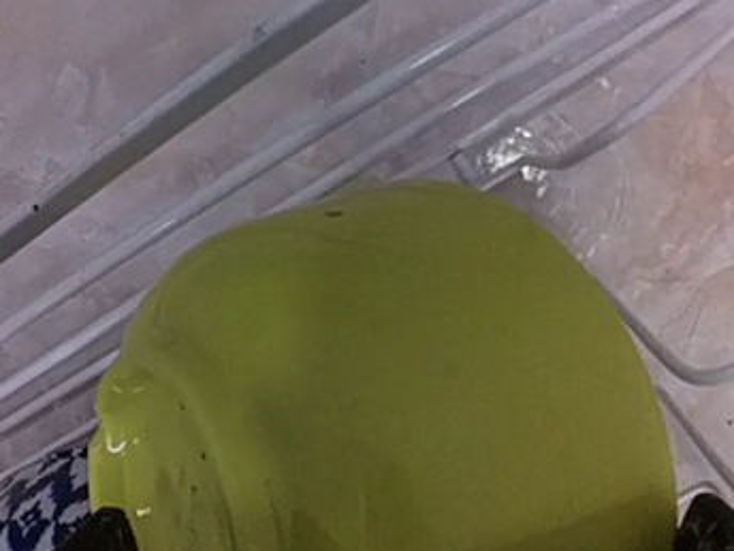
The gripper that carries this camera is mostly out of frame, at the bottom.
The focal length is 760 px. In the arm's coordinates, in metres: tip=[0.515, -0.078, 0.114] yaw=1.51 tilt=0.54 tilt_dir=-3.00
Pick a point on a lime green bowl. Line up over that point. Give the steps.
Lime green bowl: pixel (380, 449)
Going straight down, the gripper lands at: (403, 545)
Gap right in the image ≈ -0.001 m
Gap up in the image ≈ 0.018 m
Image right, in the arm's axes = (cos(yaw), sin(yaw)) = (cos(1.51), sin(1.51)) = (0.061, 0.998)
Image up, in the arm's axes = (-sin(yaw), cos(yaw)) = (-0.998, 0.061)
Move = gap right × image right + gap up × image up = -0.001 × (0.061, 0.998) + 0.018 × (-0.998, 0.061) = (-0.018, 0.000) m
Goal = tip + move = (0.515, -0.078) + (-0.018, 0.000) = (0.497, -0.078) m
Distance to move = √((-0.018)² + 0.000²) = 0.018 m
Lined up before moving (within 0.02 m)? 0.018 < 0.02, so yes
